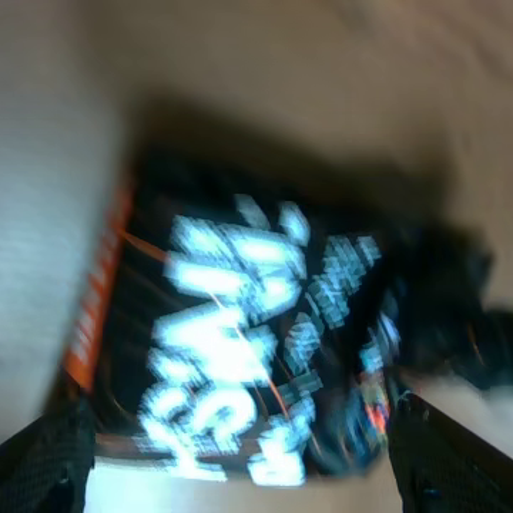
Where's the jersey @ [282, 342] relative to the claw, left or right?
It's right for the jersey @ [282, 342].

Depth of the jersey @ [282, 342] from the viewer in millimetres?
Roughly 208 mm.

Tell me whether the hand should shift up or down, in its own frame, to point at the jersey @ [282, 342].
Shift down.

